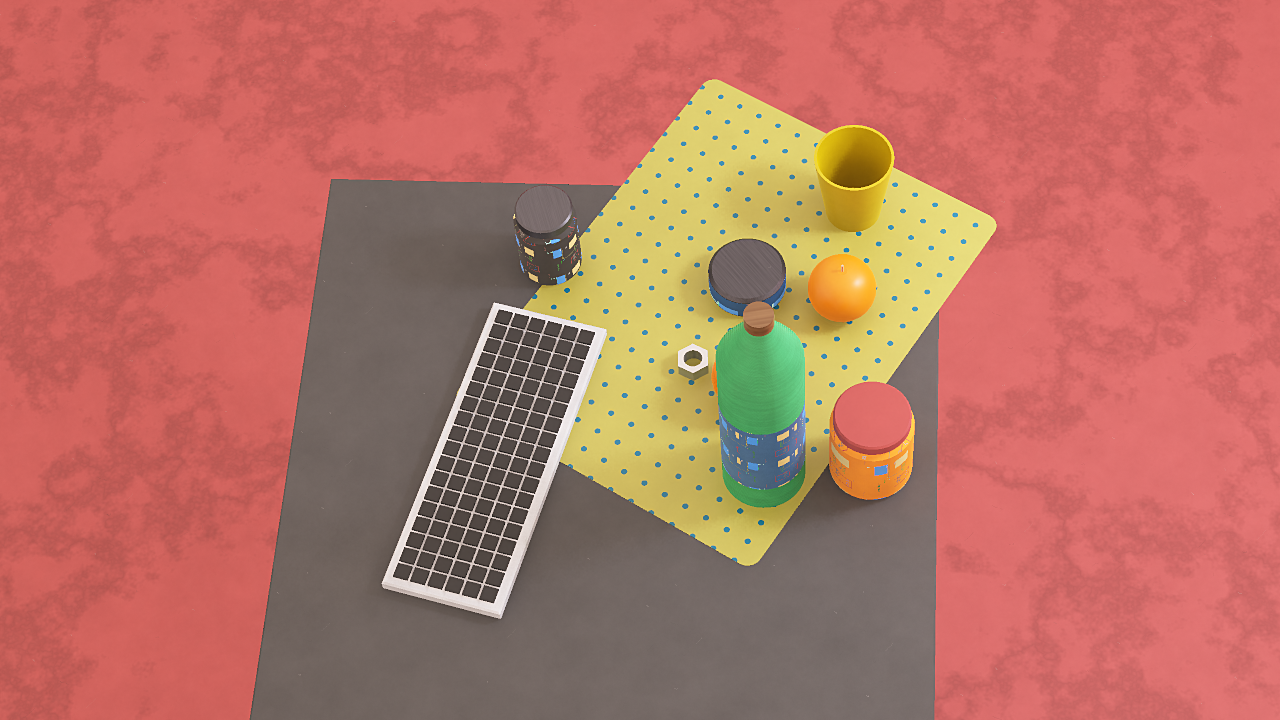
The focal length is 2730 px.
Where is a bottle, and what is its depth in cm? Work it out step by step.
Position in the image: (761, 409)
Opposite edges: (718, 404), (804, 404)
Size in the image = 804 - 718 = 86 px
True size ≈ 8.6 cm
Distance from the camera = focal length * true size / size in the image = 2730 * 8.6 / 86 = 273.0 cm
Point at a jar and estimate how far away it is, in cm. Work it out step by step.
Position in the image: (547, 235)
Opposite edges: (539, 185), (555, 284)
Size in the image = sqrt((555 - 539)^2 + (284 - 185)^2) = 100 px
True size ≈ 11.6 cm
Distance from the camera = focal length * true size / size in the image = 2730 * 11.6 / 100 = 316.7 cm
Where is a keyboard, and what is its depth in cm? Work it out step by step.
Position in the image: (495, 461)
Opposite edges: (440, 438), (551, 479)
Size in the image = sqrt((551 - 440)^2 + (479 - 438)^2) = 118 px
True size ≈ 13.0 cm
Distance from the camera = focal length * true size / size in the image = 2730 * 13.0 / 118 = 300.8 cm
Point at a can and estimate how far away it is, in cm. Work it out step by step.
Position in the image: (746, 275)
Opposite edges: (708, 277), (785, 277)
Size in the image = 785 - 708 = 77 px
True size ≈ 8.4 cm
Distance from the camera = focal length * true size / size in the image = 2730 * 8.4 / 77 = 297.8 cm
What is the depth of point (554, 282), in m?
3.02
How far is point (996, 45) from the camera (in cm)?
426.8
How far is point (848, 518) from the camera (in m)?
2.86
